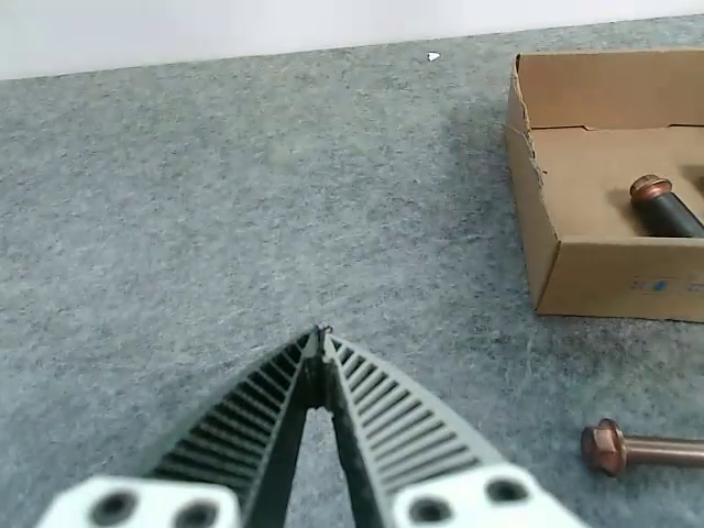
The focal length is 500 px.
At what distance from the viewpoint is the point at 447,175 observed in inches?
12.08

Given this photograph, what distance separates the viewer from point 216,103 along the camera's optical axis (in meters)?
0.386

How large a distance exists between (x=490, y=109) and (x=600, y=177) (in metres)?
0.094

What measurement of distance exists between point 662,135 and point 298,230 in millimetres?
232

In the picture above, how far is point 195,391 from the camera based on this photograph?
0.743 ft

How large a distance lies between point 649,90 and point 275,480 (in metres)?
0.314

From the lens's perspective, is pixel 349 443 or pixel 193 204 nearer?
pixel 349 443

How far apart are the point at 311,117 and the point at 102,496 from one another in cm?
32.2

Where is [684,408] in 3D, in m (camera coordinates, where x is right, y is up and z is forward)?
(0.134, -0.059, 0.200)

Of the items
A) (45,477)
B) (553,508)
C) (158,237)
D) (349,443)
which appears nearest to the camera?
(553,508)

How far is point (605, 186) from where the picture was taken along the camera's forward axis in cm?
28.4

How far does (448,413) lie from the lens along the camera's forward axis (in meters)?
0.096

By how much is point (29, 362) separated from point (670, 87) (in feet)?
1.253

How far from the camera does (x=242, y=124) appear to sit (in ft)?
1.196

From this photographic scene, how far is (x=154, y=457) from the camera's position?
3.32 inches

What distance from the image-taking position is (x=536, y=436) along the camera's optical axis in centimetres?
19.9

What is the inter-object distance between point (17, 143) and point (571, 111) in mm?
397

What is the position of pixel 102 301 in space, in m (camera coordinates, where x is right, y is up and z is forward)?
(-0.133, -0.021, 0.267)

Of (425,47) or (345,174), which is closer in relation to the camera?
(345,174)

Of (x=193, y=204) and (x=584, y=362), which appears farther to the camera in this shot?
(x=193, y=204)

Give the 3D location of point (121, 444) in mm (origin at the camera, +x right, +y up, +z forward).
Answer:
(-98, -78, 213)

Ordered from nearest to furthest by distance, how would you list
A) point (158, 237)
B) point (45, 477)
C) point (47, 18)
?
point (45, 477) < point (158, 237) < point (47, 18)

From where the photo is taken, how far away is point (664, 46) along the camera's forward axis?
0.376 meters
